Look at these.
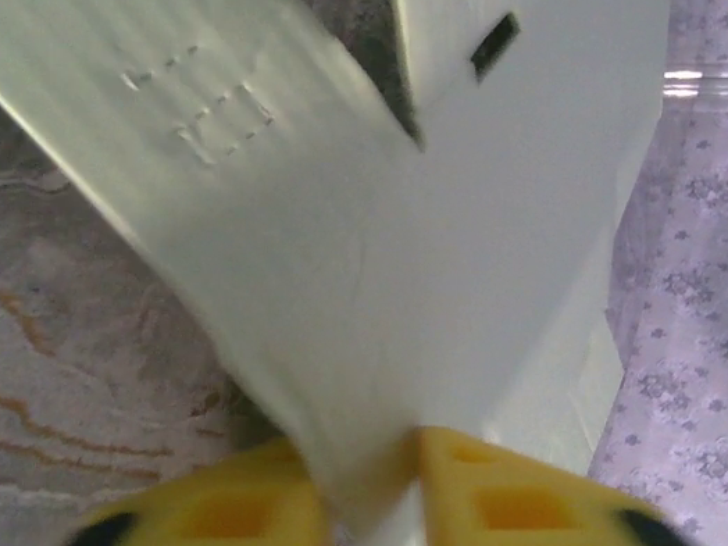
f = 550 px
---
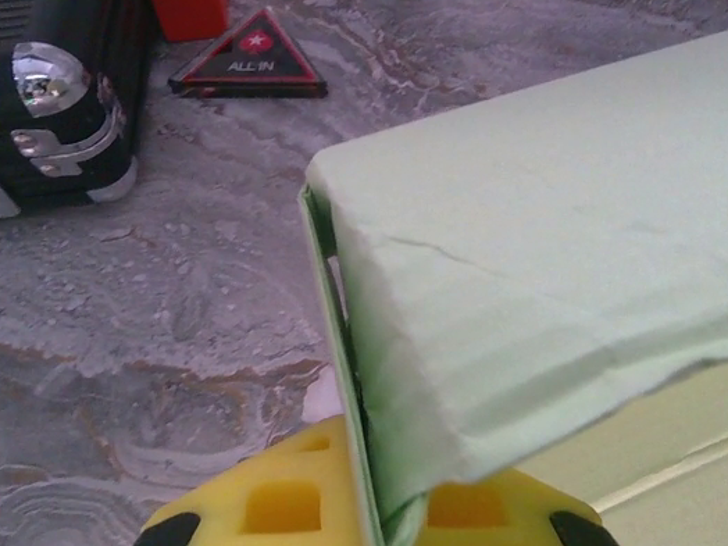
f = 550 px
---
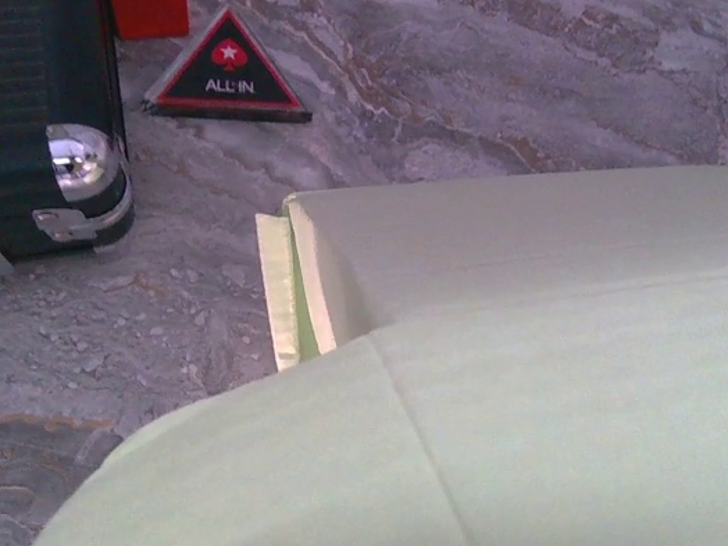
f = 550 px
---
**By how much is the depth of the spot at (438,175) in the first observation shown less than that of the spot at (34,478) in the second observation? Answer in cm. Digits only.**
4.9

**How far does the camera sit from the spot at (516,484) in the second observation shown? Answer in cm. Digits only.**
6.9

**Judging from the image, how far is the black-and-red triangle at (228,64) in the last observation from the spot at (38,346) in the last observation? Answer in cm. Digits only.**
13.4

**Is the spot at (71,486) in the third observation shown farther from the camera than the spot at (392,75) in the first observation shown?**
yep

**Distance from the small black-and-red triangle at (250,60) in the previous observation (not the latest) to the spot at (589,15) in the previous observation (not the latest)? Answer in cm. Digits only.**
16.4

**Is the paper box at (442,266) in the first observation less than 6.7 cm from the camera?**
nope

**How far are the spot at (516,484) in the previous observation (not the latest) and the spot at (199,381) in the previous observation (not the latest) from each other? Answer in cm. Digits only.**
12.5

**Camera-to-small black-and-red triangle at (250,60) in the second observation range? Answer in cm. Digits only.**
23.8

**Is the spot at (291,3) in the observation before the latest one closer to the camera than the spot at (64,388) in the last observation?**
nope

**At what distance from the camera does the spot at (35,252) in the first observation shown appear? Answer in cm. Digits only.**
6.0

